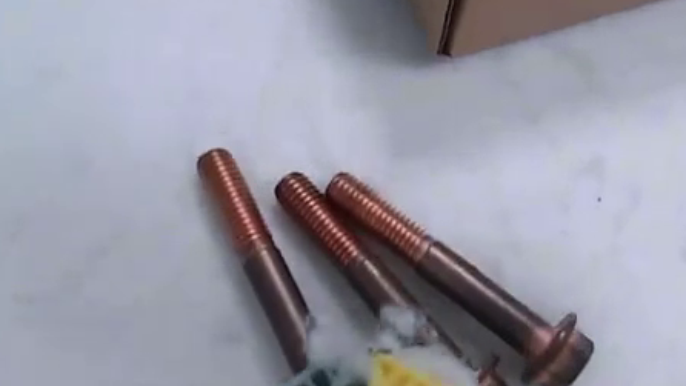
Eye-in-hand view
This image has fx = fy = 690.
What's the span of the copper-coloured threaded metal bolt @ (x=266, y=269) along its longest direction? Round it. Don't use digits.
Six centimetres
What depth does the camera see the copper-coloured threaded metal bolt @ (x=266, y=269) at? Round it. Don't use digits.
Sixteen centimetres
